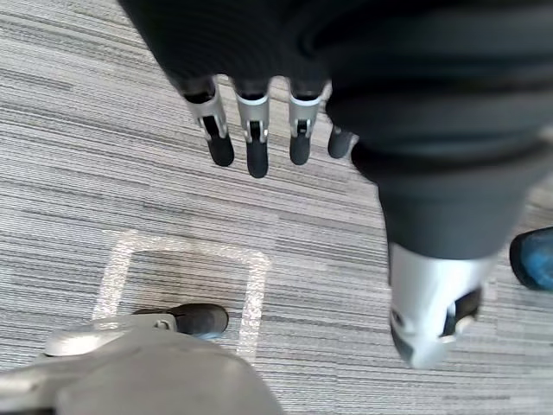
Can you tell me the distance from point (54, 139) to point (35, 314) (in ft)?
1.068

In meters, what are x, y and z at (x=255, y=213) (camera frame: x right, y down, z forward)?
(-0.065, -0.004, 0.579)

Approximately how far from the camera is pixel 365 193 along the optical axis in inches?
26.12

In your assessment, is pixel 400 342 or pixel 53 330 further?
pixel 53 330

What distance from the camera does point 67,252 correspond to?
483mm

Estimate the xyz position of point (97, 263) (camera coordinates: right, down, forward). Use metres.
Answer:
(-0.352, 0.091, 0.491)

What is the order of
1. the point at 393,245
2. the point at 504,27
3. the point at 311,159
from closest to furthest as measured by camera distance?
the point at 504,27 → the point at 393,245 → the point at 311,159

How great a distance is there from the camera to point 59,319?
18.20 inches

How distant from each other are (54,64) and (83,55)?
0.187 feet

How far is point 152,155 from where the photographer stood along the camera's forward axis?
54.7cm

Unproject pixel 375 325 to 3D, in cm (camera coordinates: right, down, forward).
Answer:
(21.0, 25.6, 60.4)

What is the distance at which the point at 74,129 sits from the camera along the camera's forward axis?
51.9cm

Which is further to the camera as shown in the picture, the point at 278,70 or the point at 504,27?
the point at 278,70

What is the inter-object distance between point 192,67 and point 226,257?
19.58 inches

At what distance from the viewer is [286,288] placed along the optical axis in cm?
56.7

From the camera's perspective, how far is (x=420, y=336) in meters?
0.079

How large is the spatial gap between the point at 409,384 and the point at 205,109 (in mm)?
724

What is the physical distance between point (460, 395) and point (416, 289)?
0.800 metres

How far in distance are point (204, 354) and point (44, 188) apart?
540mm

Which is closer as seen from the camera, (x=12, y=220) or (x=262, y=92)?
(x=262, y=92)

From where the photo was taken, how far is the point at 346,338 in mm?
581

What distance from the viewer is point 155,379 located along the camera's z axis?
0.132 metres

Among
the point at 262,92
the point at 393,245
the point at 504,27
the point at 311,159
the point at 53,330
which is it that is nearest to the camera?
the point at 504,27
